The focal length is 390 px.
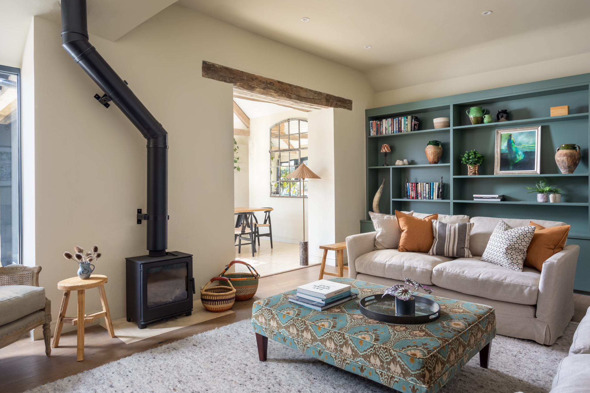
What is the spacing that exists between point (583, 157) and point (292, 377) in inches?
161

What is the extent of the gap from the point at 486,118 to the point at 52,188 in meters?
4.75

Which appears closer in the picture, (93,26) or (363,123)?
(93,26)

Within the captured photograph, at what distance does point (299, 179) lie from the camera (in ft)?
24.1

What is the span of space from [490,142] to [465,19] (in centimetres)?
170

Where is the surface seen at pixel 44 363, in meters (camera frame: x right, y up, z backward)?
(-1.60, -1.07, -2.54)

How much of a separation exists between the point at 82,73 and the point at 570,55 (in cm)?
505

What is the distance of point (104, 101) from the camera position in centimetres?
316

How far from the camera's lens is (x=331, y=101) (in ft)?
17.8

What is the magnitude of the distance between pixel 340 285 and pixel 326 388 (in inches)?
24.6

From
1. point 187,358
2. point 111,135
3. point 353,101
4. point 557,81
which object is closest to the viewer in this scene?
point 187,358

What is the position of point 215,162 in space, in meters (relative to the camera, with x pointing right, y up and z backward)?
(-0.81, 0.35, -4.03)

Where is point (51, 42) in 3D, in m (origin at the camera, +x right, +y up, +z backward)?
(-1.84, 1.16, -2.96)

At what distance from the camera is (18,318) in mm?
2416

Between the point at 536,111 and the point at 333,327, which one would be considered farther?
the point at 536,111

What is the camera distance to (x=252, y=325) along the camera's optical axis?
8.33 ft

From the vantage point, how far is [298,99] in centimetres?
501

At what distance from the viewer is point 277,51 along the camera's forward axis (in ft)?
15.5

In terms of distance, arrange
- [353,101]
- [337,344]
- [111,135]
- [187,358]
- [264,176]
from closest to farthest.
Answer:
[337,344], [187,358], [111,135], [353,101], [264,176]

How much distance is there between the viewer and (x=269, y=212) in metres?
7.78

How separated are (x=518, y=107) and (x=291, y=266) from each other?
3552 millimetres

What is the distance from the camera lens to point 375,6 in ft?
12.4
